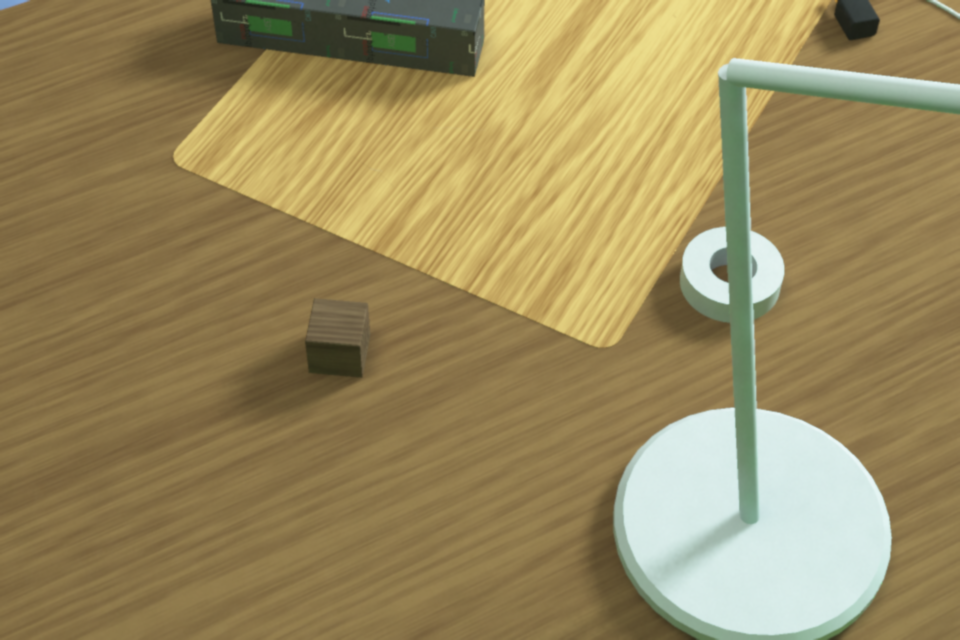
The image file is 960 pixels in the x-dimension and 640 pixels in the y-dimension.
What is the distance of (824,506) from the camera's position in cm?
98.8

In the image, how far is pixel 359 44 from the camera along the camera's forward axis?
122.5 centimetres

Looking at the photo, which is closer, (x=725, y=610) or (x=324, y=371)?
(x=725, y=610)

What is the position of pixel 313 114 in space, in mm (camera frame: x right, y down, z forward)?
(-121, -149, 1207)

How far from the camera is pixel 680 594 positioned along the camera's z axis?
95.1 cm

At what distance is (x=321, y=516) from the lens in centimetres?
100.1

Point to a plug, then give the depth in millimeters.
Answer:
[856, 18], 1247 millimeters

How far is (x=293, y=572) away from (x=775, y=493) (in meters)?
0.290

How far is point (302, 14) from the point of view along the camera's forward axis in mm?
1212

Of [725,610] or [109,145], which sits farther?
[109,145]

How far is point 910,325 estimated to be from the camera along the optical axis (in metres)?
1.094

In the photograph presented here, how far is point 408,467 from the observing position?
3.356 ft

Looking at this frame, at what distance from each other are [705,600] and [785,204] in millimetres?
330

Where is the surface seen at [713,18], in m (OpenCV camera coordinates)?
(0.179, -0.231, 1.273)

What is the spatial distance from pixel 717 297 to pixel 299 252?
0.282 m

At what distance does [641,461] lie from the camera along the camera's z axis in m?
1.006

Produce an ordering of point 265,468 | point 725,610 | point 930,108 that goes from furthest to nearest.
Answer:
point 265,468 → point 725,610 → point 930,108

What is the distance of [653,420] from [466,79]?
326mm
